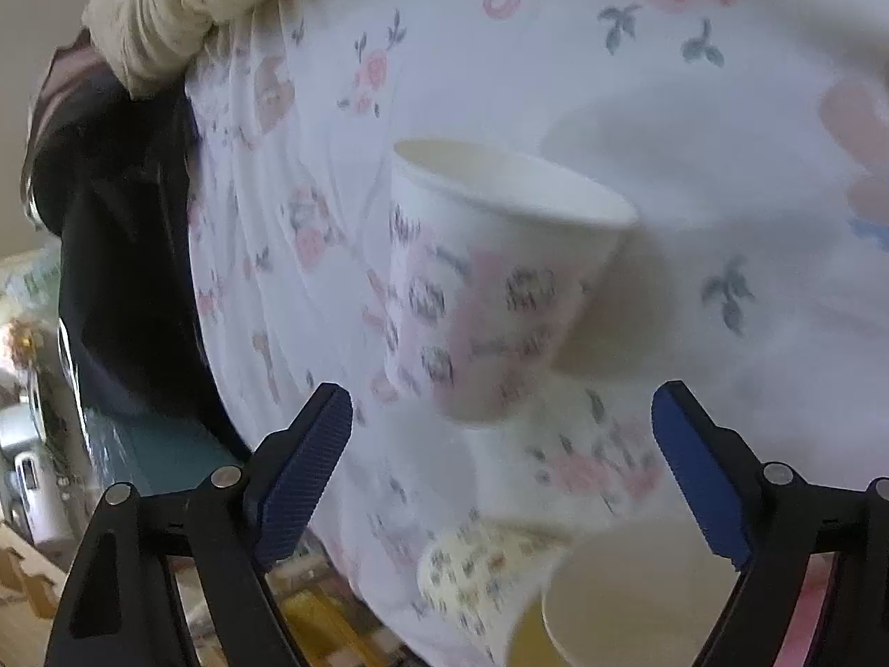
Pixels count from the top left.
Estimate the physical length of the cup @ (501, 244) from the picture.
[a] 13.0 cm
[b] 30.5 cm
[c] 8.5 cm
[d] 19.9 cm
c
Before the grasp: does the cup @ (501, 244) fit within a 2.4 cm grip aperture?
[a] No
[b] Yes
a
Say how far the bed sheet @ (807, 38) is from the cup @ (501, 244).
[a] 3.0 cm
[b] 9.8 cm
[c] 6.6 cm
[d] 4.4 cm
b
